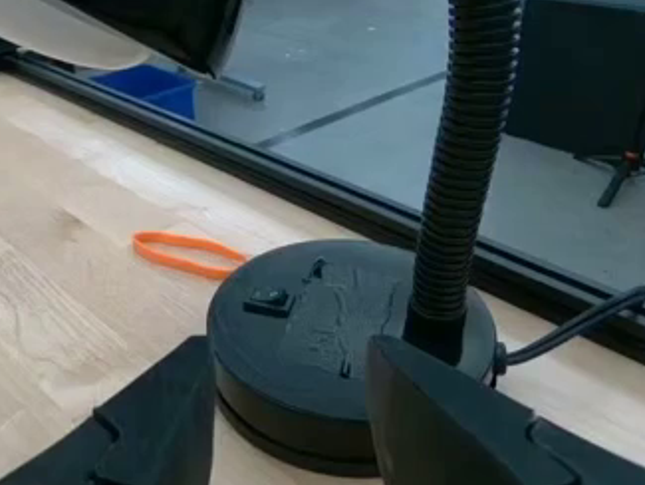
Which of pixel (288, 84) and pixel (147, 400) is the camera farther from?
=> pixel (288, 84)
What's the camera depth reading for pixel (282, 386)? (Unit: m)
=> 0.25 metres
Not the pixel distance, the real one: how far is pixel (413, 386) from pixel (282, 386)? (Unit: m)
=> 0.17 metres
Measure how far pixel (288, 84) and pixel (147, 400) are from each other. (Unit: m)
=> 3.18 metres
Pixel (395, 378) and pixel (258, 36): distance? (Unit: m)
=> 4.03 metres
What's nearer the camera in this picture, pixel (395, 378) or pixel (592, 72)?
=> pixel (395, 378)
Depth to pixel (413, 386), please. (Unit: m)
=> 0.09 metres
Tell me the distance between the camera and pixel (258, 36). (Unit: m)
=> 3.90 metres
